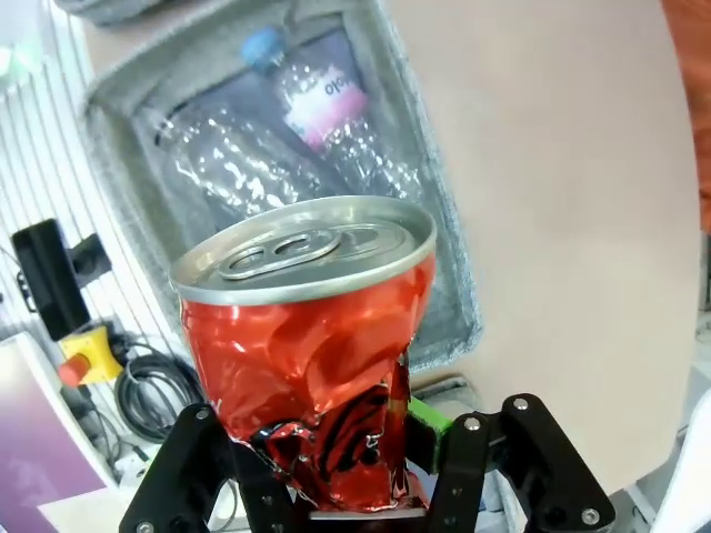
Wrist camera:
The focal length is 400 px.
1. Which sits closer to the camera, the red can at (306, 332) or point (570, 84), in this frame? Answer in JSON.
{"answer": "red can at (306, 332)"}
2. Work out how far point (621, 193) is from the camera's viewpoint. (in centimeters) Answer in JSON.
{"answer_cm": 34.6}
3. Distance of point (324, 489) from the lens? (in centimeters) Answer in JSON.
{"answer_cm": 8.7}
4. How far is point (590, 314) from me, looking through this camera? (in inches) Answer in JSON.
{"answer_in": 15.2}
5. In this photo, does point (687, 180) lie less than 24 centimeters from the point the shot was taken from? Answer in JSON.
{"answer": false}
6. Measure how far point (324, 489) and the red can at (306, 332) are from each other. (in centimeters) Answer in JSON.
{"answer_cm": 4.0}
